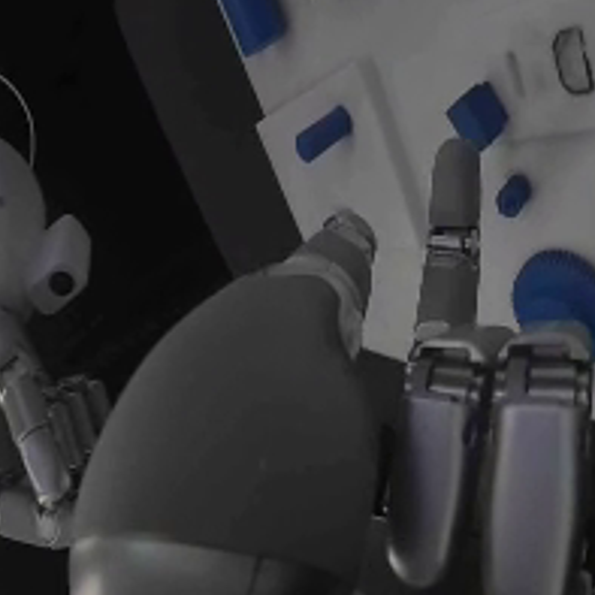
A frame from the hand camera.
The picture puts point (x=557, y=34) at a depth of 124 mm.
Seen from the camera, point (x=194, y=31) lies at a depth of 377 mm.
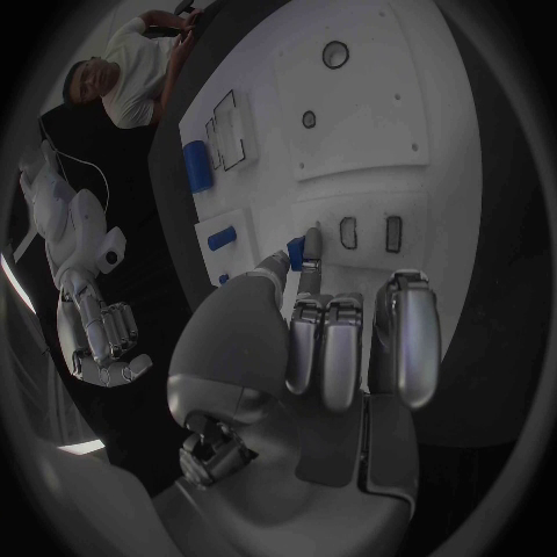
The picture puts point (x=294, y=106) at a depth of 102 mm.
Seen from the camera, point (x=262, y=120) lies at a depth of 129 mm.
